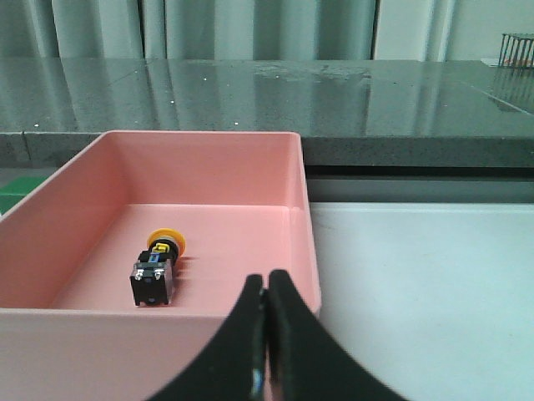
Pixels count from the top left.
> I need the distance from the fingertips to the pink bin at (77, 340). Use a full sentence.
Right now, the pink bin at (77, 340) is 7 inches from the gripper tips.
